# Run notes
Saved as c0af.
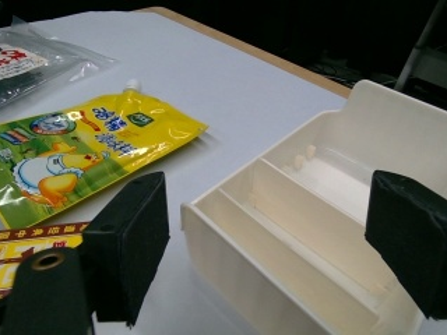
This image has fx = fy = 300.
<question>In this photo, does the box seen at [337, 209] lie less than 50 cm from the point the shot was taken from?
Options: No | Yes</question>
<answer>Yes</answer>
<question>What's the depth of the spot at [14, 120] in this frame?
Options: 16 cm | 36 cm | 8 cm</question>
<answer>36 cm</answer>
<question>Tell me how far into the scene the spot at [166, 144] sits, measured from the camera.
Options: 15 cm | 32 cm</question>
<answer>32 cm</answer>
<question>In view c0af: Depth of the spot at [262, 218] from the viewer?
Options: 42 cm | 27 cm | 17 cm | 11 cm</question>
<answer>27 cm</answer>
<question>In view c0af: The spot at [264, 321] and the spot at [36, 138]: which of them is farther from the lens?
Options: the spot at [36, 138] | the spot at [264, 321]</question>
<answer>the spot at [36, 138]</answer>
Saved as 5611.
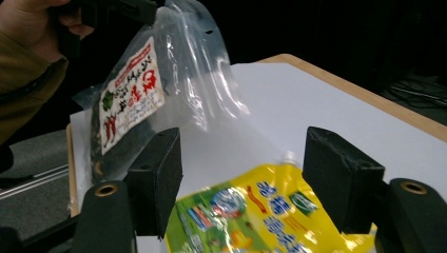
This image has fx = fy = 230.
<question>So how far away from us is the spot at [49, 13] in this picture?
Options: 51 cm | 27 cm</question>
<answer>27 cm</answer>
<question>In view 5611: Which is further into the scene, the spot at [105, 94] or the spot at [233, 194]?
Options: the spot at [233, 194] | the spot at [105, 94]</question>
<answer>the spot at [105, 94]</answer>
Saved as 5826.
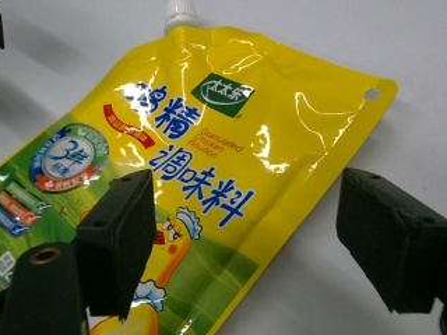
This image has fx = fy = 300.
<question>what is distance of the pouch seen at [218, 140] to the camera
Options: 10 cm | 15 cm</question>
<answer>15 cm</answer>
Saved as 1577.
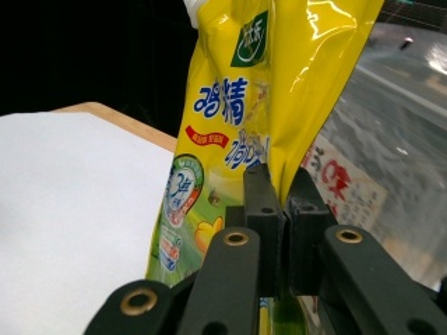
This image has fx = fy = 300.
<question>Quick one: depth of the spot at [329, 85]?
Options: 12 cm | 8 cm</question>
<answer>8 cm</answer>
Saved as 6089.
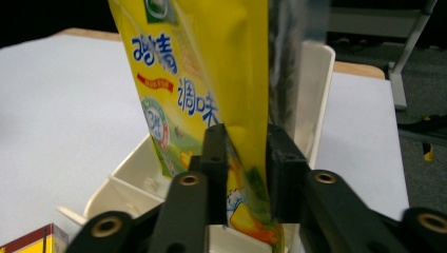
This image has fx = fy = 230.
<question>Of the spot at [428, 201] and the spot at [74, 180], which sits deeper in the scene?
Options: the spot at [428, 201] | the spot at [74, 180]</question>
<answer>the spot at [428, 201]</answer>
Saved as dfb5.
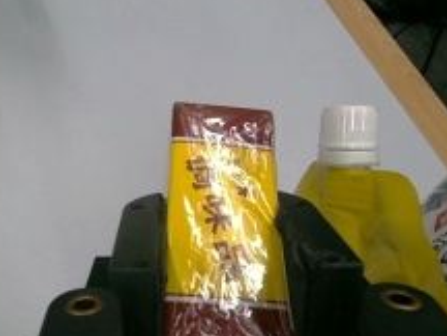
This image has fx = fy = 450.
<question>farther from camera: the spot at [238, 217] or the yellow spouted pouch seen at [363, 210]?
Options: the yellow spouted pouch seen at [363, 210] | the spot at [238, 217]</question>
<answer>the yellow spouted pouch seen at [363, 210]</answer>
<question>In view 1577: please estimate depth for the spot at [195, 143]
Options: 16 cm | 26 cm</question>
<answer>16 cm</answer>
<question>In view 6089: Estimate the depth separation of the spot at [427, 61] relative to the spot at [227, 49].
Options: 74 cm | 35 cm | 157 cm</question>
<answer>157 cm</answer>
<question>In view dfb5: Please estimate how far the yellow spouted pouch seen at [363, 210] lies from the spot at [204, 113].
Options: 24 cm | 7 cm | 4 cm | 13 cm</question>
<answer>7 cm</answer>
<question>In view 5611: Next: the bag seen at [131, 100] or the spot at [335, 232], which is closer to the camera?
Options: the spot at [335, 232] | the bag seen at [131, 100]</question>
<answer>the spot at [335, 232]</answer>
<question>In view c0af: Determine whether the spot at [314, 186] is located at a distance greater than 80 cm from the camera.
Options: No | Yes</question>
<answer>No</answer>
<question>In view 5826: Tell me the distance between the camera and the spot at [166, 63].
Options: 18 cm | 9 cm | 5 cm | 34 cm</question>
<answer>18 cm</answer>
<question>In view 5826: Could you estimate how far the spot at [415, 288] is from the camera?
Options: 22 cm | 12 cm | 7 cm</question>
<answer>7 cm</answer>
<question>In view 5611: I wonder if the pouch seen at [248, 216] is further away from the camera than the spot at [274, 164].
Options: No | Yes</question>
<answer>No</answer>
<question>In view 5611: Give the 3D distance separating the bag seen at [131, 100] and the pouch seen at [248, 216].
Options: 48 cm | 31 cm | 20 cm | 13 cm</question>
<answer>20 cm</answer>
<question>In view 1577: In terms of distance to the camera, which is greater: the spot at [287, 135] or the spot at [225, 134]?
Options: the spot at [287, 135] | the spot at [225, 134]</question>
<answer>the spot at [225, 134]</answer>
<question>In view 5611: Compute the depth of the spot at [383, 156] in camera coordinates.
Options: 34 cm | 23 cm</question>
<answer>34 cm</answer>
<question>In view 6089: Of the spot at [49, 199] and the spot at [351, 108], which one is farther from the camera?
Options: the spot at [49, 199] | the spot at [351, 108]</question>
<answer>the spot at [351, 108]</answer>
